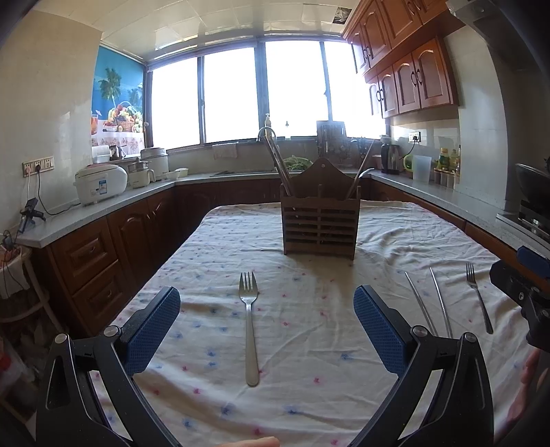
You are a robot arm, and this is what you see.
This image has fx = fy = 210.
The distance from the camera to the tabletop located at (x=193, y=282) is 33.7 cm.
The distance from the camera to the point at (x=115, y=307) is 80.7 cm.
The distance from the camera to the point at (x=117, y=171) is 103.3 cm.
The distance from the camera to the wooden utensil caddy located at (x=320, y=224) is 38.2 cm.
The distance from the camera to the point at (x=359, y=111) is 180.3 cm.
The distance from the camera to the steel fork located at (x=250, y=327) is 23.9 cm.
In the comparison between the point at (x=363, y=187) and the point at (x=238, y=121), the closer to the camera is the point at (x=363, y=187).
